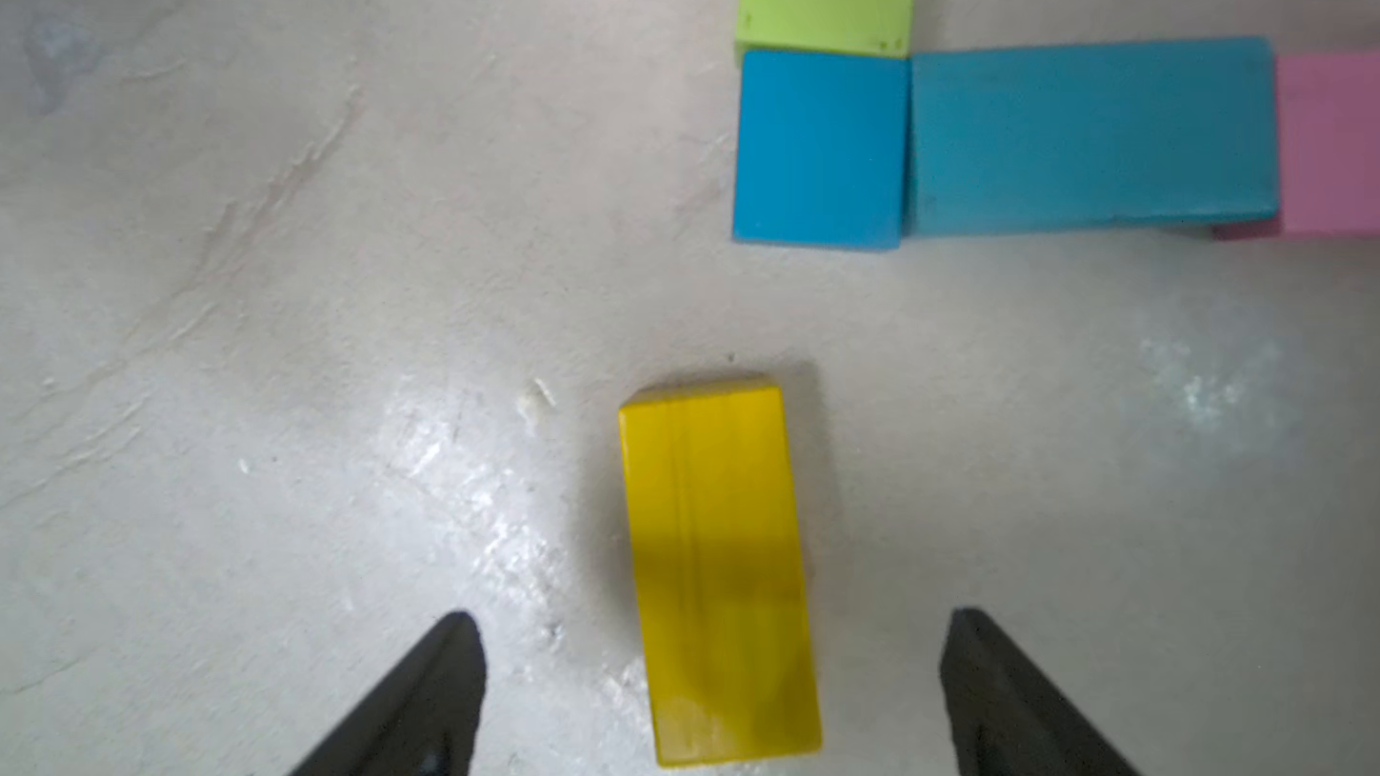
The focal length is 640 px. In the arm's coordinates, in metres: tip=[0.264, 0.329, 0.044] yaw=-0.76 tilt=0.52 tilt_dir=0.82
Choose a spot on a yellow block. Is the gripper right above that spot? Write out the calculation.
Yellow block: pixel (715, 567)
Where the gripper would land: (718, 609)
Offset right in the image ≈ -0.001 m
Offset up in the image ≈ 0.007 m
Image right, in the arm's axes = (cos(yaw), sin(yaw)) = (cos(-0.76), sin(-0.76)) = (0.725, -0.689)
Image up, in the arm's axes = (-sin(yaw), cos(yaw)) = (0.689, 0.725)
Move = offset right · image right + offset up · image up = -0.001 · (0.725, -0.689) + 0.007 · (0.689, 0.725) = (0.004, 0.006) m
Target = tip + move = (0.264, 0.329) + (0.004, 0.006) = (0.268, 0.335) m
Length of the move = √(0.004² + 0.006²) = 0.007 m
Lined up (within 0.02 m)? 0.007 < 0.02, so yes
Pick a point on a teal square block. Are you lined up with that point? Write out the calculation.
Teal square block: pixel (818, 148)
Where the gripper would land: (718, 609)
Offset right in the image ≈ 0.016 m
Offset up in the image ≈ 0.075 m
Image right, in the arm's axes = (cos(yaw), sin(yaw)) = (cos(-0.76), sin(-0.76)) = (0.725, -0.689)
Image up, in the arm's axes = (-sin(yaw), cos(yaw)) = (0.689, 0.725)
Move = offset right · image right + offset up · image up = 0.016 · (0.725, -0.689) + 0.075 · (0.689, 0.725) = (0.063, 0.043) m
Target = tip + move = (0.264, 0.329) + (0.063, 0.043) = (0.327, 0.372) m
Length of the move = √(0.063² + 0.043²) = 0.076 m
Lined up (within 0.02 m)? 0.076 ≥ 0.02, so no
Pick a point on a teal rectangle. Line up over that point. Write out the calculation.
Teal rectangle: pixel (1089, 139)
Where the gripper would land: (718, 609)
Offset right in the image ≈ 0.063 m
Offset up in the image ≈ 0.076 m
Image right, in the arm's axes = (cos(yaw), sin(yaw)) = (cos(-0.76), sin(-0.76)) = (0.725, -0.689)
Image up, in the arm's axes = (-sin(yaw), cos(yaw)) = (0.689, 0.725)
Move = offset right · image right + offset up · image up = 0.063 · (0.725, -0.689) + 0.076 · (0.689, 0.725) = (0.098, 0.012) m
Target = tip + move = (0.264, 0.329) + (0.098, 0.012) = (0.362, 0.341) m
Length of the move = √(0.098² + 0.012²) = 0.099 m
Lined up before moving (within 0.02 m)? 0.099 ≥ 0.02, so no
